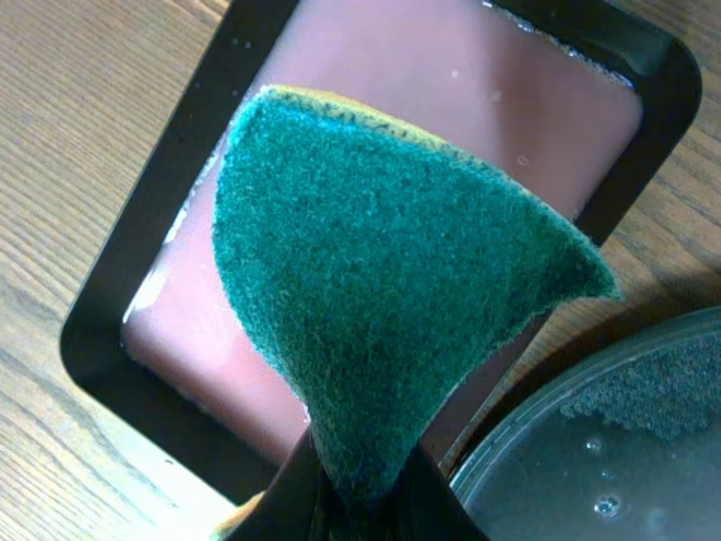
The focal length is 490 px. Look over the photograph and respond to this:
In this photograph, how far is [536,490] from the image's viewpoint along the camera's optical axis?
0.792 ft

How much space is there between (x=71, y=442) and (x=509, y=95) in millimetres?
317

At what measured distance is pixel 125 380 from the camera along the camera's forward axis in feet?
0.855

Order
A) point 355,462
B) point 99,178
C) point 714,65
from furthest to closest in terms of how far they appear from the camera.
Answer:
1. point 99,178
2. point 714,65
3. point 355,462

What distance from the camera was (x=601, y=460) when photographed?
23.5 centimetres

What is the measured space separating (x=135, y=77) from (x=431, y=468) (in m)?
0.272

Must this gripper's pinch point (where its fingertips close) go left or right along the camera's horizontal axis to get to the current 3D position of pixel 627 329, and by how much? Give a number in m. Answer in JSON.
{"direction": "right", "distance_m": 0.127}

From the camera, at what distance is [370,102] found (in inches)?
9.48

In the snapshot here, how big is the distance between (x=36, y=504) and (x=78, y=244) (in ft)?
0.557

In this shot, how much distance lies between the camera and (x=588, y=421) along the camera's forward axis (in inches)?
9.22

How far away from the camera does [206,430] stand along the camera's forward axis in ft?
0.862

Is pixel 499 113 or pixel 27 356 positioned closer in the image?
pixel 499 113

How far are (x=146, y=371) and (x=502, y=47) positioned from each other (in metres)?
0.251

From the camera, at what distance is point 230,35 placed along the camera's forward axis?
0.715 feet

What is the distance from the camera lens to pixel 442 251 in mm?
70

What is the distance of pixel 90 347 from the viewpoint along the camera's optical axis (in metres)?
0.256

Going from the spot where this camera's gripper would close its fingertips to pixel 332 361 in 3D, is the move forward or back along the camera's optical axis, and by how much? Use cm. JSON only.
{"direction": "back", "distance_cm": 2.4}

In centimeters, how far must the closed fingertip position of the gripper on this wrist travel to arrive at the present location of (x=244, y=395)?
18.7

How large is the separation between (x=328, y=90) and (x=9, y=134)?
19.5cm

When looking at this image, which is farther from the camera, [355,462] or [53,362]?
[53,362]

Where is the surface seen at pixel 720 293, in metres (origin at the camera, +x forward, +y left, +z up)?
(0.221, -0.165, -0.011)

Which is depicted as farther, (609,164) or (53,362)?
(53,362)

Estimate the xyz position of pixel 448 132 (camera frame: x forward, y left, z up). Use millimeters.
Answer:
(235, -42, 66)

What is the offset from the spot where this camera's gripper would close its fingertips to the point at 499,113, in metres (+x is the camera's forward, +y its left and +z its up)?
(0.134, -0.066, 0.108)

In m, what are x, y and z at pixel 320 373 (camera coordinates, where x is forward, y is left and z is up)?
(0.072, 0.006, -0.015)

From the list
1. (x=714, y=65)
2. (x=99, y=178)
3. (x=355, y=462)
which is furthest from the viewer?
(x=99, y=178)
